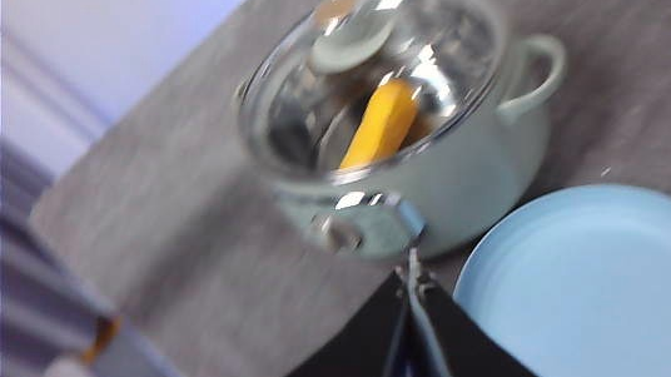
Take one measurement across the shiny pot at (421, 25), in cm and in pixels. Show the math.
Real span ≈ 22.8 cm
Opposite edges: (299, 229), (501, 10)
Apparent span = √((501 - 299)² + (229 - 10)²) = 298 px
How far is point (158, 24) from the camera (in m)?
1.457
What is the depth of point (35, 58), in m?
1.312
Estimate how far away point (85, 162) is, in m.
0.806
